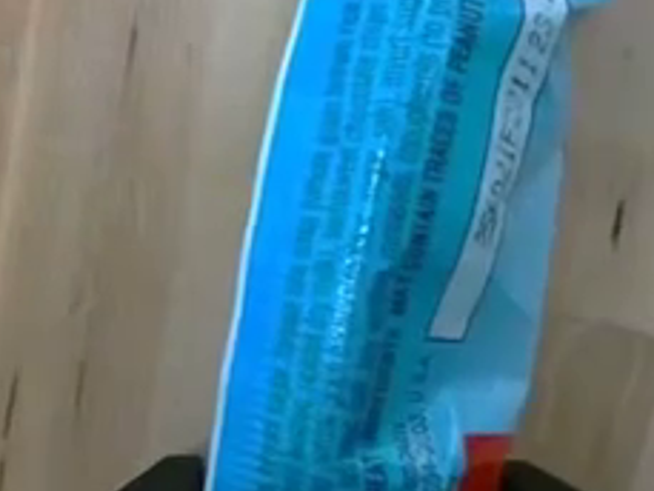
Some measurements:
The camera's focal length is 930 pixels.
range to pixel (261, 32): 8.9 cm.
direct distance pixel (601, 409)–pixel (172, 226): 4.8 cm.
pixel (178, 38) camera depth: 8.8 cm.
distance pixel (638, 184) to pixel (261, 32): 4.0 cm.
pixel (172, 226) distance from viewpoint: 9.0 cm.
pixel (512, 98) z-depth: 8.5 cm.
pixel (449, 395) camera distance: 8.7 cm.
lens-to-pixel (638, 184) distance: 9.5 cm.
